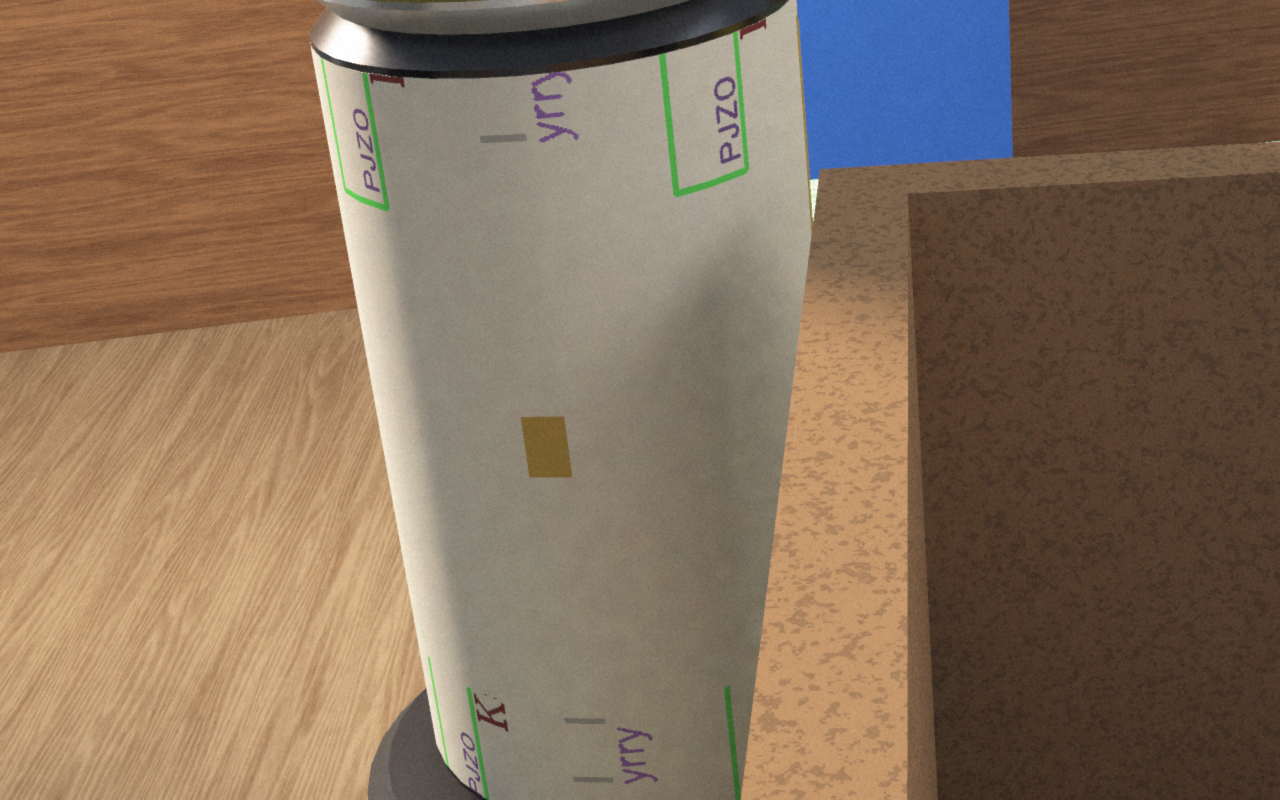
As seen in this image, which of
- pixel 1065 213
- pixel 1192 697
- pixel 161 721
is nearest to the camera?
pixel 1065 213

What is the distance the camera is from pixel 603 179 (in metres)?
0.241

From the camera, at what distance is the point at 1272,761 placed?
262 millimetres

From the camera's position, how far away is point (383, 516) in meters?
2.177

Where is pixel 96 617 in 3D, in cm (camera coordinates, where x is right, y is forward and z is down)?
(-57.0, 203.9, 22.8)

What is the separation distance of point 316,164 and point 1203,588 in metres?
2.494

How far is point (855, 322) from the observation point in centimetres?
20.0

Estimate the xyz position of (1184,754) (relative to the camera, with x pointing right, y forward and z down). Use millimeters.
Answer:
(74, 263, 48)

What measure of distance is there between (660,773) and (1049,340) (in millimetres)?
87

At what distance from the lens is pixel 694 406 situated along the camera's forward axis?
0.843 feet

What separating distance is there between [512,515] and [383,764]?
70mm

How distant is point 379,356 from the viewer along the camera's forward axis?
0.269 metres

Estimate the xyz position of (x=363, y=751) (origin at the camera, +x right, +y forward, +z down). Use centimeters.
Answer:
(-25.1, 176.6, 31.9)

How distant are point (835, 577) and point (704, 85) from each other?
0.336 ft

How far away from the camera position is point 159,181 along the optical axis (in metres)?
2.661

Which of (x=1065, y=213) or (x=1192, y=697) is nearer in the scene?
(x=1065, y=213)

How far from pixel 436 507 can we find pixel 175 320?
2558 mm

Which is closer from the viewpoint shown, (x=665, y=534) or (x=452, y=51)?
(x=452, y=51)

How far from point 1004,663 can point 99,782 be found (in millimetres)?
1629

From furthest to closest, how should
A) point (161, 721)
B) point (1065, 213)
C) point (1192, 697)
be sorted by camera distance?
point (161, 721) > point (1192, 697) > point (1065, 213)

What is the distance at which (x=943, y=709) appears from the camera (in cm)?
26.5

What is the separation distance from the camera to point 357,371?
100.57 inches
